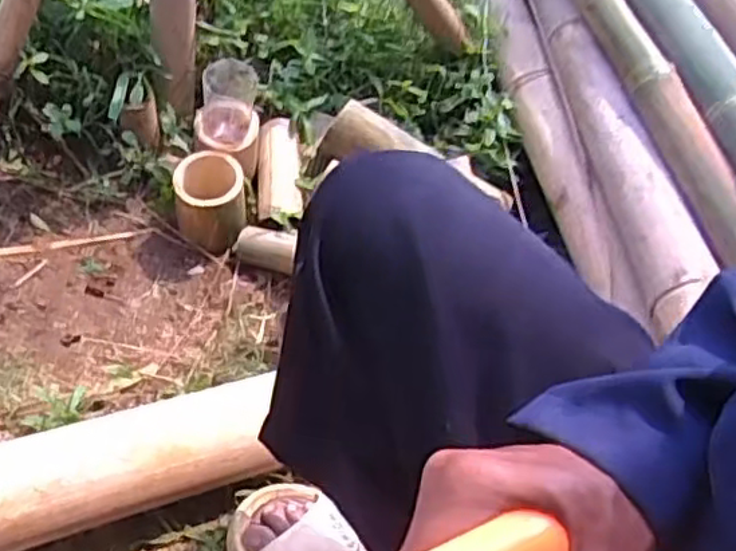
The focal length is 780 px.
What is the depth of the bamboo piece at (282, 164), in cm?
98.9
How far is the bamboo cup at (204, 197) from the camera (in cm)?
94.0
